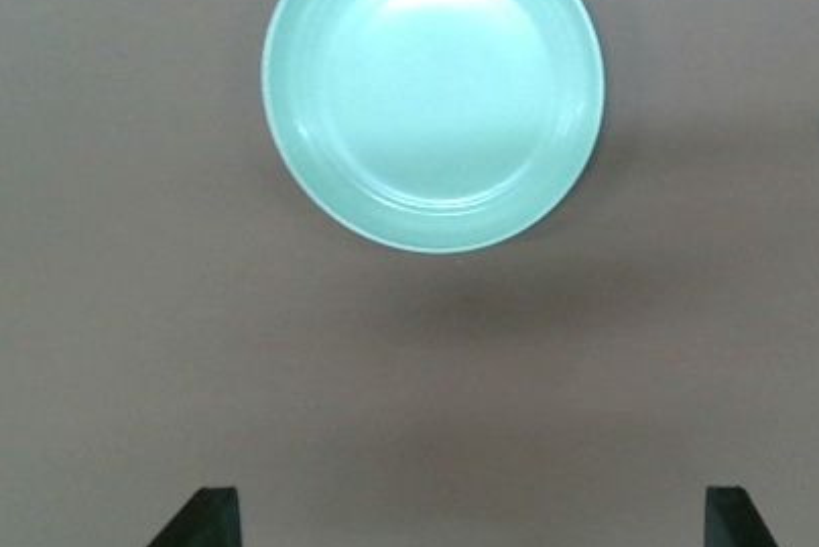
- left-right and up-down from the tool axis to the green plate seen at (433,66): left 0.045 metres / up 0.118 metres
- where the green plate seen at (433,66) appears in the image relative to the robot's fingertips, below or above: above
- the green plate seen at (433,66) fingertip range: 0.344 metres
